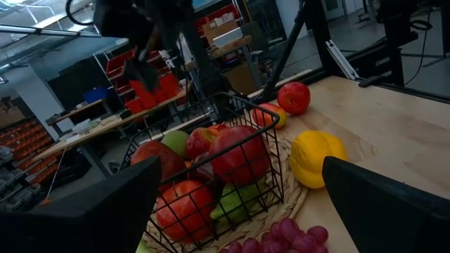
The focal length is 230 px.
> Work out how far left or right the green pear at pixel <174, 140> is from the claw. Report lengths in centimetres. Roughly is fine. Just the number. Use signs: + is right.
-11
> Work out how far left or right the dark-red fruit at pixel <302, 241> is from the claw. Report lengths in centimetres. Roughly is fine. Just the number. Positive means right.
6
> Work out how far left or right the basket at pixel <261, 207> is from the claw. Report lengths in centimetres. Roughly is fine. Just the number. Count right as positive.
4
> The basket: still ahead of the fingertips after they advance 7 cm in the direction they face? Yes or no?
Yes.
> Along the approach direction, how far is the green pear at pixel <174, 140> past the fingertips? Report lengths in centimetres. Roughly is fine. Just the number.
31
